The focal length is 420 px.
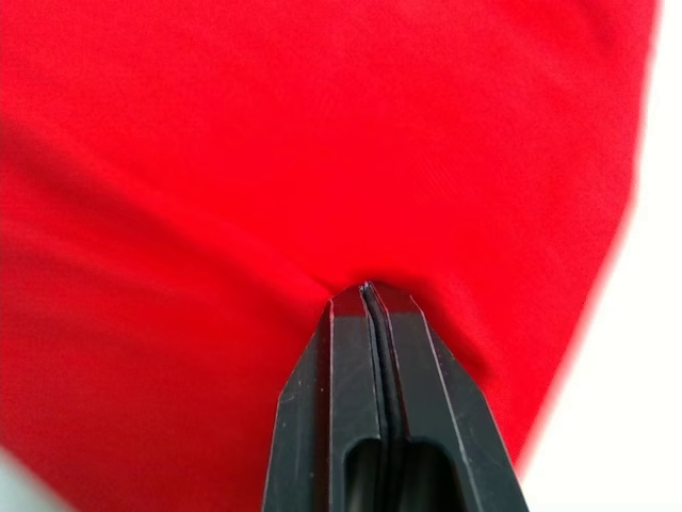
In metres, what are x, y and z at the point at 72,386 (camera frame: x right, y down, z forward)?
(-0.059, 0.029, 0.090)

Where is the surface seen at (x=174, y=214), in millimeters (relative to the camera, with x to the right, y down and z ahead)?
(-37, -8, 93)

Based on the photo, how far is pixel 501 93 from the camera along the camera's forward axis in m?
0.11

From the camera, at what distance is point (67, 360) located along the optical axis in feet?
0.30

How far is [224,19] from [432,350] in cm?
9.4

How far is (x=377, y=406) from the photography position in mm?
60

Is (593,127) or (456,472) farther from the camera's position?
(593,127)

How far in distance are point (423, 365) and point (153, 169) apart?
0.244ft

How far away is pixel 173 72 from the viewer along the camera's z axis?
102 millimetres

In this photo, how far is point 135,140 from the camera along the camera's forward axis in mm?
98

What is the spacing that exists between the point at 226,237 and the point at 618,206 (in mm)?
96

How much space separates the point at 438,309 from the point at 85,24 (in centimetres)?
11.1

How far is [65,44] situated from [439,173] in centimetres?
9.8

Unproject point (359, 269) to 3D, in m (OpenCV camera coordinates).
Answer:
(0.004, 0.004, 0.093)

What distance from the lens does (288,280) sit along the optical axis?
92 millimetres

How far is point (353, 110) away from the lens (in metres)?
0.10

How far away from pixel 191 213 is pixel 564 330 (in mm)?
90

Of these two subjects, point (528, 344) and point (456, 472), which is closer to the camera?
point (456, 472)

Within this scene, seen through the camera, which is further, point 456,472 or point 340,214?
point 340,214

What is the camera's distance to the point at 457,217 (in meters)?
0.10

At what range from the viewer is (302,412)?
0.197ft
